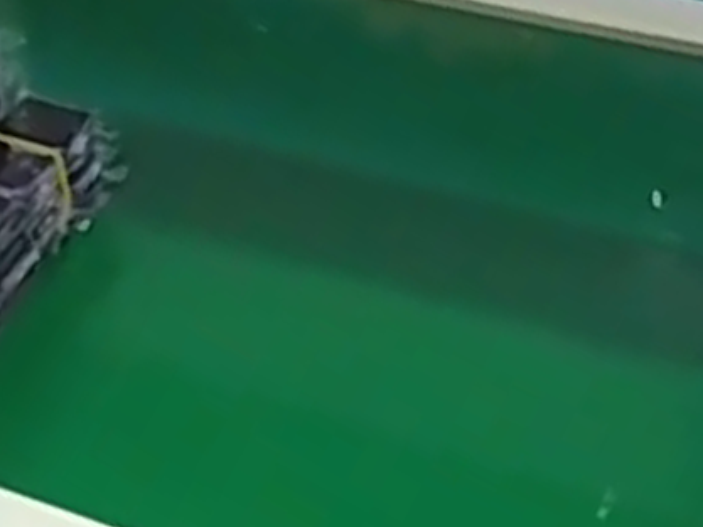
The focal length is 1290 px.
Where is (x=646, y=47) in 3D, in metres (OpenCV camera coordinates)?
(0.155, -0.113, 0.687)

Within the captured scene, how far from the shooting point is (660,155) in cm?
67.0

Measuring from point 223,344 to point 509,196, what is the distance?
16.9 cm

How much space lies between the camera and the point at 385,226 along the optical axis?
67.7 centimetres

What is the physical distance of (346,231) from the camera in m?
0.68

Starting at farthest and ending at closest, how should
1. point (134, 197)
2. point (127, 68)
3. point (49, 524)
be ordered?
point (127, 68)
point (134, 197)
point (49, 524)

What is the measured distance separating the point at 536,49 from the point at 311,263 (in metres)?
0.17

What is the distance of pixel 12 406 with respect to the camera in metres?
0.63

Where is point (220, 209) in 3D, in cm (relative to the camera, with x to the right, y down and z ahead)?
(-6.8, -2.8, 66.3)

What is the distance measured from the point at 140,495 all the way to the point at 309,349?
0.376 feet

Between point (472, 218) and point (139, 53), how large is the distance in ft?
0.83

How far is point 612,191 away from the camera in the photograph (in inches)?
26.52

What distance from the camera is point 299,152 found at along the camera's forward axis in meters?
0.67

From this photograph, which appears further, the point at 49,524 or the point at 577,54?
the point at 577,54

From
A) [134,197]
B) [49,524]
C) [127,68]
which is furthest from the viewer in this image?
[127,68]

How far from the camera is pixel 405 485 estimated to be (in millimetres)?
668

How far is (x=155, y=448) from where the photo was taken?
656 millimetres

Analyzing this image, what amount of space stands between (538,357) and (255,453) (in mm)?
155

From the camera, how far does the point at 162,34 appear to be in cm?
79.2

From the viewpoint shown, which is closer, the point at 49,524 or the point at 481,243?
the point at 49,524

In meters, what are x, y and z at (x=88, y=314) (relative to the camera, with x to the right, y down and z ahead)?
(-0.133, 0.026, 0.645)

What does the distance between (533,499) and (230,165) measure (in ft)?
0.76

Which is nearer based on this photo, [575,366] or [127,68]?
[575,366]
